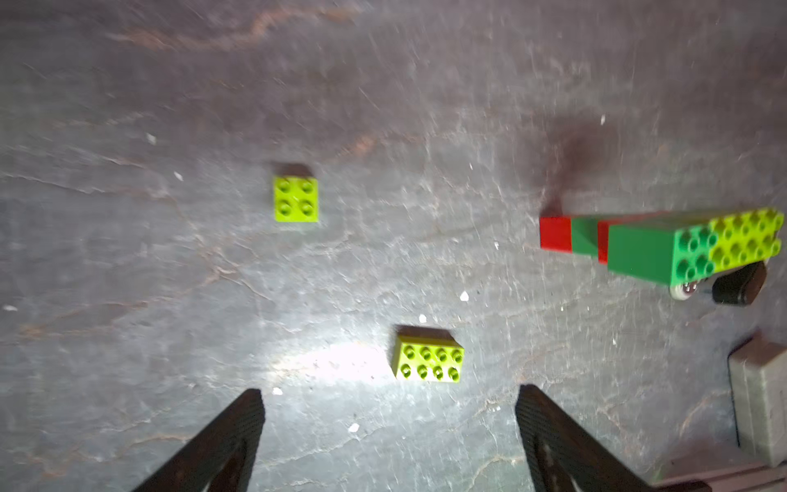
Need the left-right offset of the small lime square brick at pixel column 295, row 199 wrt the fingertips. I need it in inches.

left by 3

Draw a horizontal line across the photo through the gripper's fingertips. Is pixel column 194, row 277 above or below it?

Above

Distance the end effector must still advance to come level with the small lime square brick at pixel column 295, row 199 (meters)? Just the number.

0.14

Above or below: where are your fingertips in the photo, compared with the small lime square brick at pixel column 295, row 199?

Below

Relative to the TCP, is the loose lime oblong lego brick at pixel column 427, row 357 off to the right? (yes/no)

Yes

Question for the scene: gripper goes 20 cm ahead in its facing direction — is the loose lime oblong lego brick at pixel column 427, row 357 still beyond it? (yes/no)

No

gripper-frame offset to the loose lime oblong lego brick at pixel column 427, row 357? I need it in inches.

right by 1; down by 4; forward by 5

